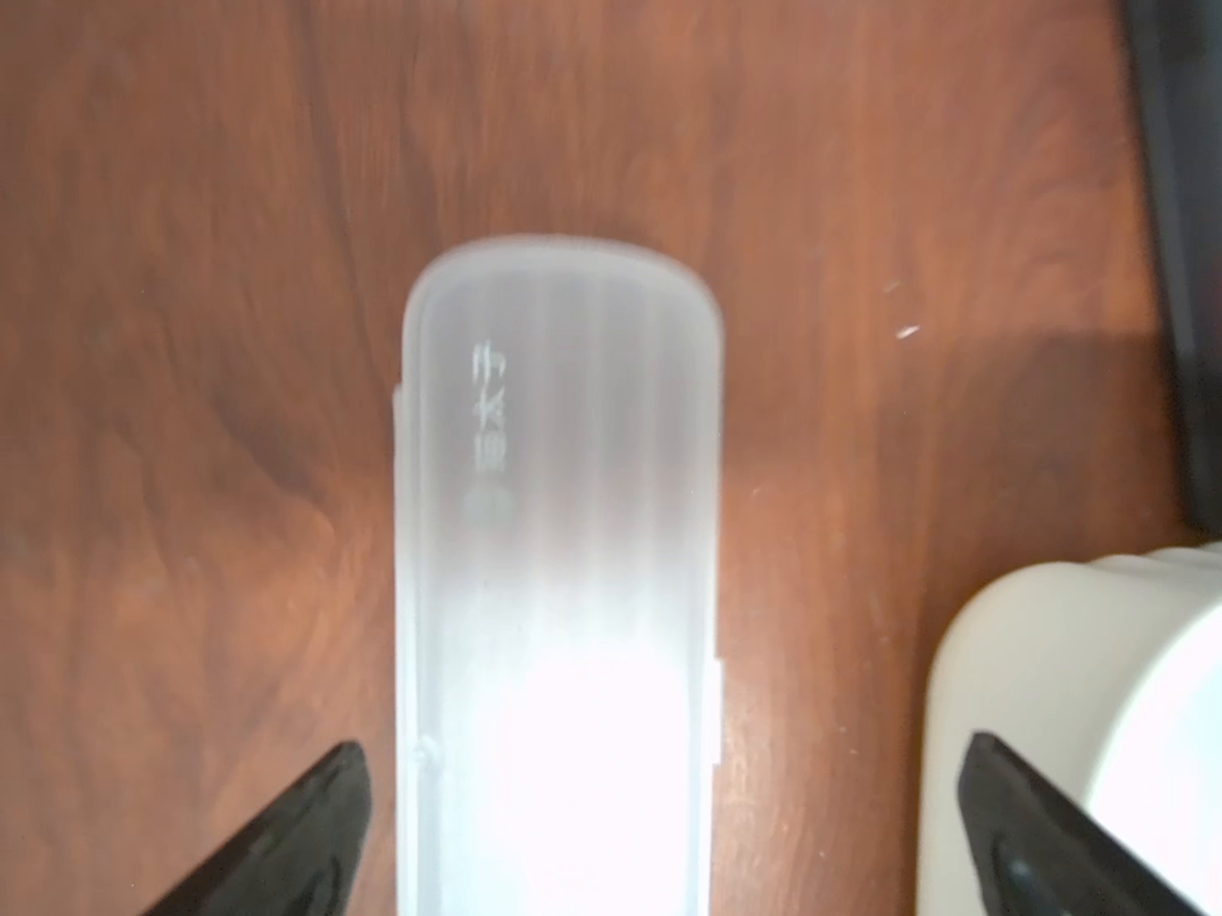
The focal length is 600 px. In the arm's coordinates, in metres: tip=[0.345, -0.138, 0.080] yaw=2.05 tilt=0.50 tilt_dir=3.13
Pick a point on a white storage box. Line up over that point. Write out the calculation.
White storage box: pixel (1034, 624)
Spot straight below the gripper: (608, 611)
Error right in the picture ~ 0.106 m
Error up in the picture ~ -0.001 m
Picture right, in the arm's axes = (cos(yaw), sin(yaw)) = (cos(2.05), sin(2.05)) = (-0.461, 0.887)
Picture up, in the arm's axes = (-sin(yaw), cos(yaw)) = (-0.887, -0.461)
Move = error right * picture right + error up * picture up = 0.106 * (-0.461, 0.887) + (-0.001) * (-0.887, -0.461) = (-0.048, 0.094) m
Goal = tip + move = (0.345, -0.138) + (-0.048, 0.094) = (0.297, -0.044) m
Length of the move = sqrt((-0.048)**2 + 0.094**2) = 0.106 m
Lined up before moving (within 0.02 m)? 0.106 >= 0.02, so no
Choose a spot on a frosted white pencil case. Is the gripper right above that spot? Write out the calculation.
Frosted white pencil case: pixel (560, 514)
Spot straight below the gripper: (608, 611)
Error right in the picture ~ -0.013 m
Error up in the picture ~ 0.026 m
Picture right, in the arm's axes = (cos(yaw), sin(yaw)) = (cos(2.05), sin(2.05)) = (-0.461, 0.887)
Picture up, in the arm's axes = (-sin(yaw), cos(yaw)) = (-0.887, -0.461)
Move = error right * picture right + error up * picture up = -0.013 * (-0.461, 0.887) + 0.026 * (-0.887, -0.461) = (-0.017, -0.024) m
Goal = tip + move = (0.345, -0.138) + (-0.017, -0.024) = (0.328, -0.162) m
Length of the move = sqrt((-0.017)**2 + (-0.024)**2) = 0.029 m
Lined up (within 0.02 m)? 0.029 >= 0.02, so no
